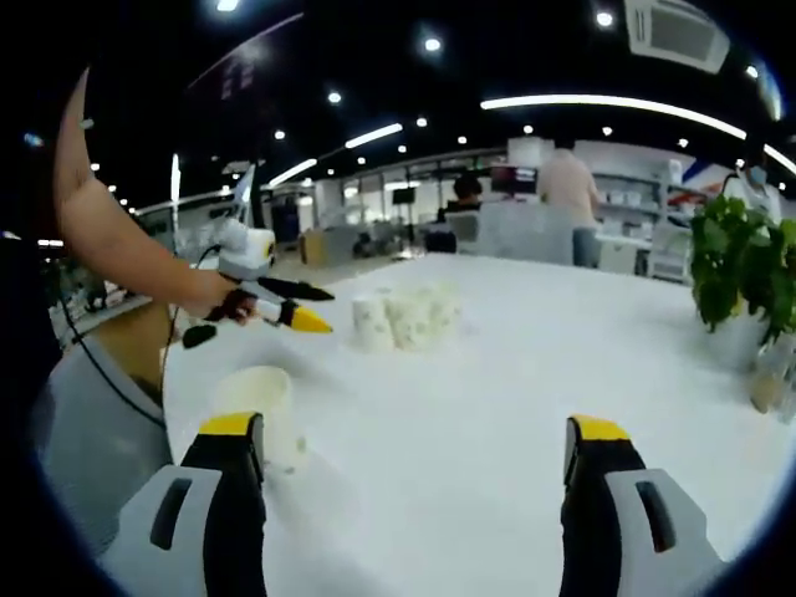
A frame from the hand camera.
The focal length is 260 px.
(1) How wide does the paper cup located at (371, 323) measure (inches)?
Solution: about 2.1 in
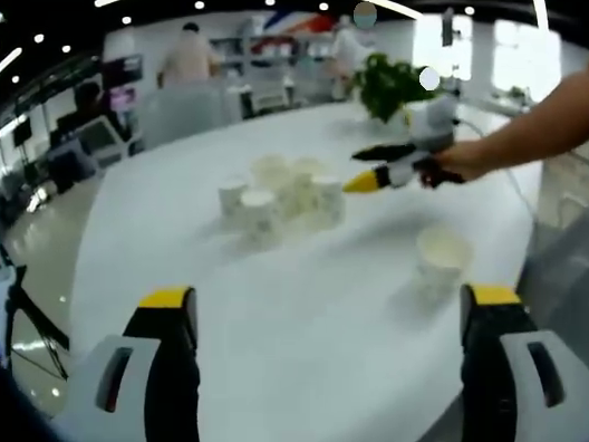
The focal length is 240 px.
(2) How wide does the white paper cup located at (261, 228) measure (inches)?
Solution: about 2.3 in
